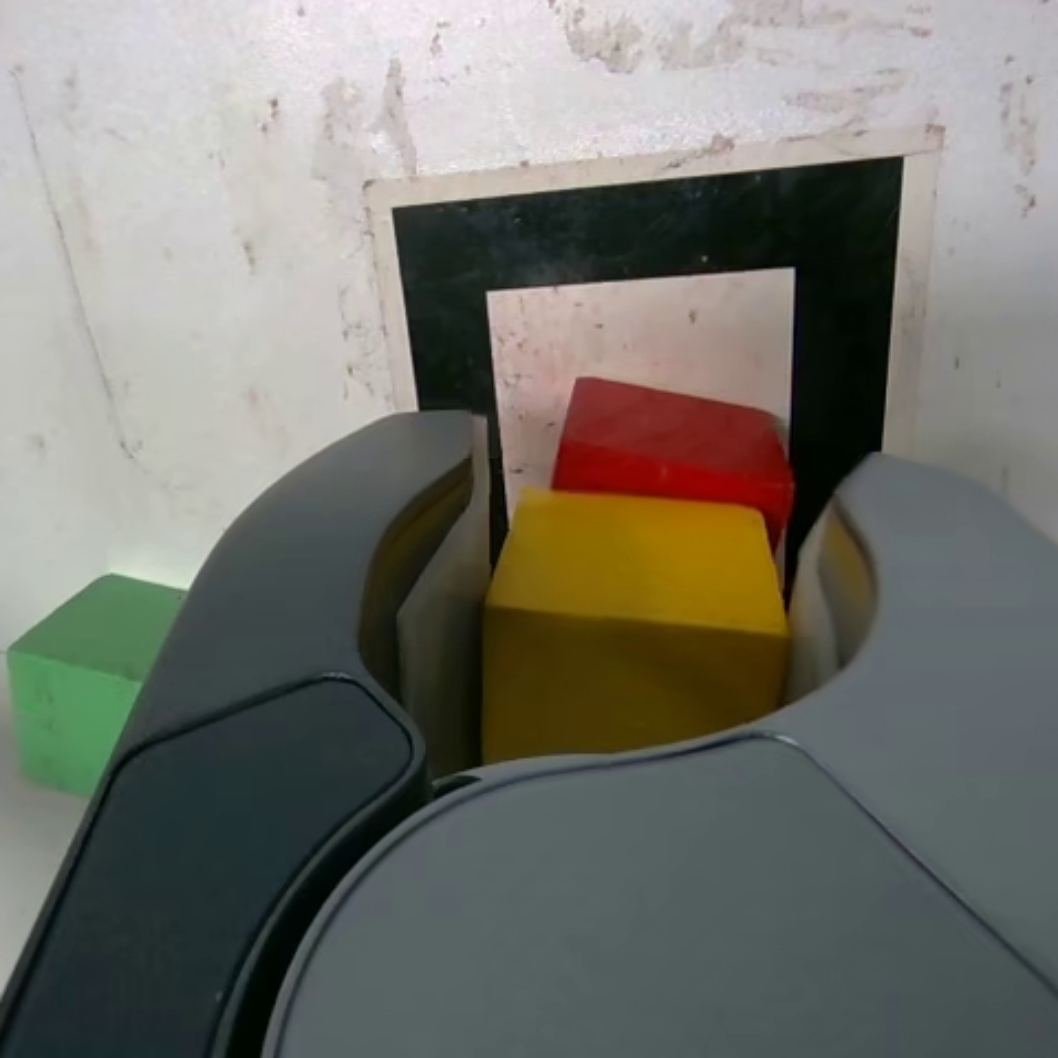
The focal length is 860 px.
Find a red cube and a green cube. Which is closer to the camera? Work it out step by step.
Red cube: pixel (675, 446), depth ≈ 15.0 cm
Green cube: pixel (82, 673), depth ≈ 19.6 cm
Comparison: 15.0 < 19.6
Closer: red cube
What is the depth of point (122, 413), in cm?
21.1
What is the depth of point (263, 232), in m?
0.185
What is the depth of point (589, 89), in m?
0.160
